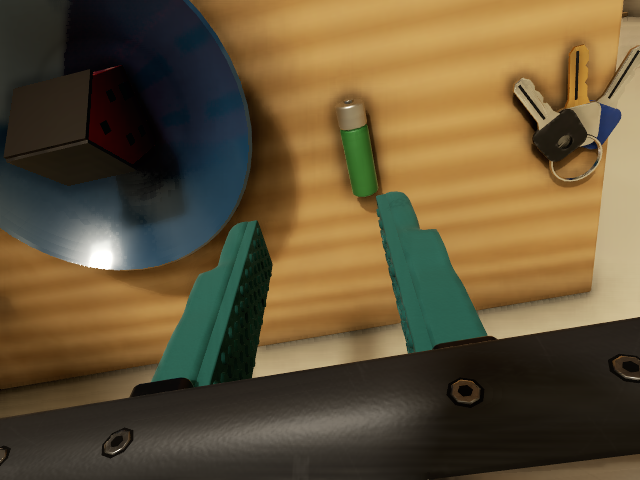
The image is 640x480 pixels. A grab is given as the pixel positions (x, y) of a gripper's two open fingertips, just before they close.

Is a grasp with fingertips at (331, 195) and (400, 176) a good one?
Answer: Yes

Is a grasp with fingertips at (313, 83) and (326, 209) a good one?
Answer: No

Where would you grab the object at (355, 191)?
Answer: [[322, 152], [391, 138]]

